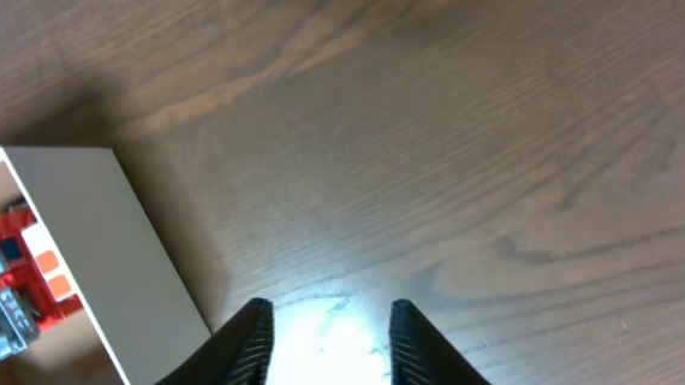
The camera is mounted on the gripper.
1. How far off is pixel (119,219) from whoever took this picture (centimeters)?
Roughly 28.3 cm from the viewpoint.
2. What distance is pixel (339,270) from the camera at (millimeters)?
I'd say 313 mm.
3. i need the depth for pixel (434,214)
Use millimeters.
Somewhere near 304 mm.
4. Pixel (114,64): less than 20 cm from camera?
no
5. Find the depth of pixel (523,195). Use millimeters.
It's about 299 mm away.
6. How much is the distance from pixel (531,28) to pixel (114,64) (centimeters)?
About 32.6 cm.
